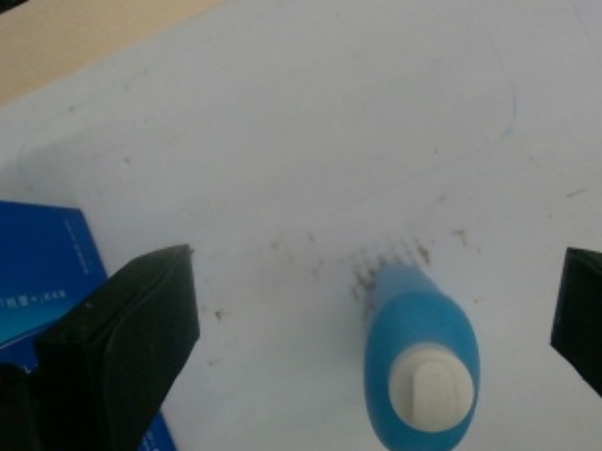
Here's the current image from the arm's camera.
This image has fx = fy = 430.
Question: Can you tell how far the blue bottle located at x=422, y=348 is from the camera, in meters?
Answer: In camera coordinates, the blue bottle located at x=422, y=348 has a depth of 0.17 m.

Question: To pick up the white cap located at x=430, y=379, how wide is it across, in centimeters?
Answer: The estimated width of the white cap located at x=430, y=379 is 3 cm.

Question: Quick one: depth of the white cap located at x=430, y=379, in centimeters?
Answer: The depth of the white cap located at x=430, y=379 is 16 cm.

